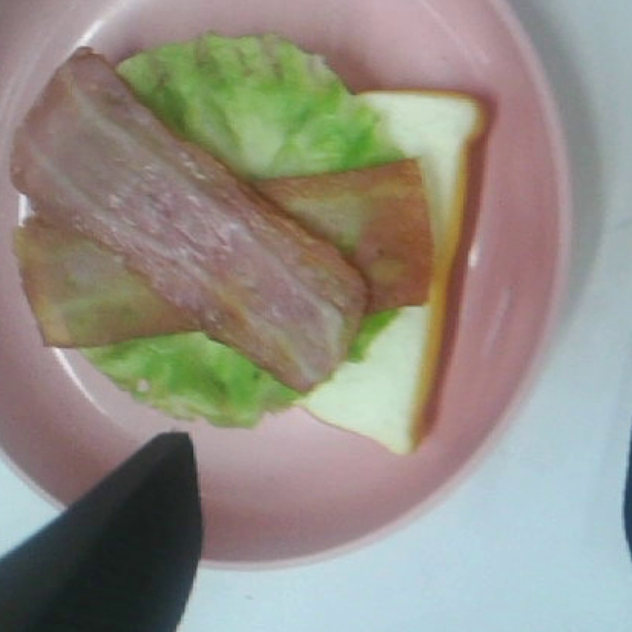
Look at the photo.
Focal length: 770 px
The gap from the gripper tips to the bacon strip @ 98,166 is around 0.152 meters.
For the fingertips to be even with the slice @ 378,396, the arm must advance 0.103 meters.
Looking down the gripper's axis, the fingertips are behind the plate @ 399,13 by 0.145 meters.
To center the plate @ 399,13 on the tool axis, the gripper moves 0.004 meters right and 0.064 meters up.
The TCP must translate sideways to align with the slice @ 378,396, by 0.004 meters left.
